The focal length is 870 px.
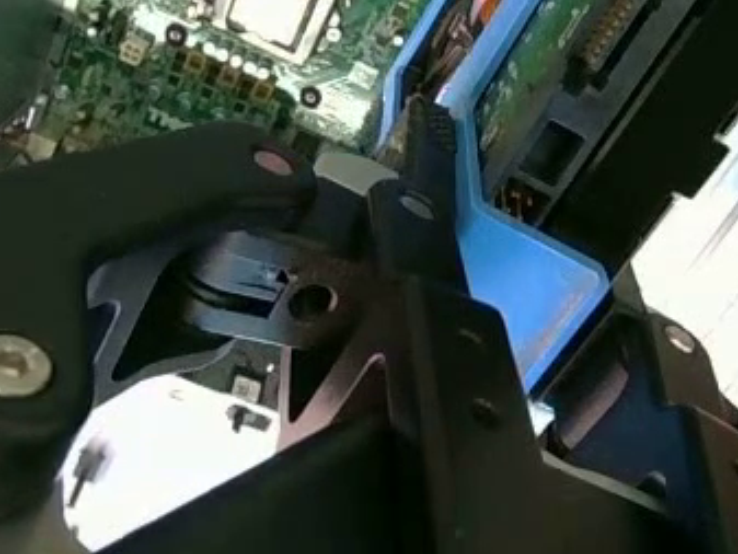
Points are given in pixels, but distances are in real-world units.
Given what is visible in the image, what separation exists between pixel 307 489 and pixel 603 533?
3.1 cm

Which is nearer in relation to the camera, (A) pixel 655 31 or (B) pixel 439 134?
(A) pixel 655 31

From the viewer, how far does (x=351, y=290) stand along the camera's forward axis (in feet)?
0.366

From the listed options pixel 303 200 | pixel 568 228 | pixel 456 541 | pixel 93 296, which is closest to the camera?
pixel 456 541

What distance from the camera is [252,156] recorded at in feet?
0.368

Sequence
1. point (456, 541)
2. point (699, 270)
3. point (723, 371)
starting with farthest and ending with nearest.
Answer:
1. point (723, 371)
2. point (699, 270)
3. point (456, 541)

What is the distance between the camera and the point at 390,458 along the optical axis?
0.083 metres

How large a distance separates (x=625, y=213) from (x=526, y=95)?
2.5 centimetres

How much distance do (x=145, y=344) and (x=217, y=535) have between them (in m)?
0.041

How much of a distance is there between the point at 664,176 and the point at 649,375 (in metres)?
0.036

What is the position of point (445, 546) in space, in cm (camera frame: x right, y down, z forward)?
(0.6, 2.1, 6.8)

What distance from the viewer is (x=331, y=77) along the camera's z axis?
0.452 metres

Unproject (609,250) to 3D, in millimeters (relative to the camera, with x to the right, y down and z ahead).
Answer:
(40, -4, 141)

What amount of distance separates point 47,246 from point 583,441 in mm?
80

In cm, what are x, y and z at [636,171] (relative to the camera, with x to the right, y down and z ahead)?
(4.2, -1.7, 13.4)

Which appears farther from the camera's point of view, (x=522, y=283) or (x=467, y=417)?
(x=522, y=283)

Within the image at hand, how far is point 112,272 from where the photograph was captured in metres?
0.091

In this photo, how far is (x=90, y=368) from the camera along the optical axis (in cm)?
7.6

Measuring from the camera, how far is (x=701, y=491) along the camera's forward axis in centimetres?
9.0

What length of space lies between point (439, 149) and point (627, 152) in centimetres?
3.0

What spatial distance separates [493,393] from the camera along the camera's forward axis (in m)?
0.087

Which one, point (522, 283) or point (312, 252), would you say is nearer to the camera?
point (312, 252)

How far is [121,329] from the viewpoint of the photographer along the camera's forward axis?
9.9cm
